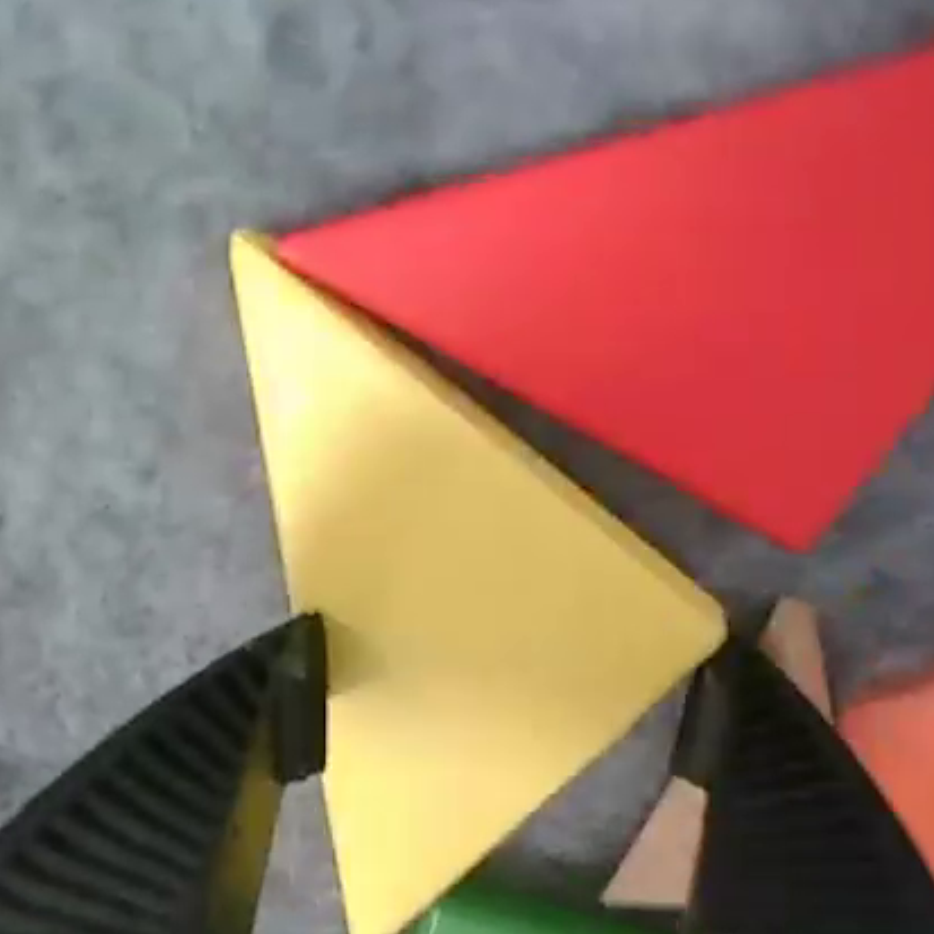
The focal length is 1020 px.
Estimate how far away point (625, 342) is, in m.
0.11
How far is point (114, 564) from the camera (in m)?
0.13
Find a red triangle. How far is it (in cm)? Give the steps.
Location: (736, 292)
Edge pixels: (693, 120), (814, 537)
Apparent size = √((814 - 693)² + (537 - 120)²) = 434 px
Actual size ≈ 4.7 cm
Distance = focal length × actual size / apparent size = 1020 × 4.7 / 434 = 11.0 cm
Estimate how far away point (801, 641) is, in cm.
12.4
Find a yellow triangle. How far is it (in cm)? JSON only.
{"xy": [480, 604], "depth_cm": 11.5}
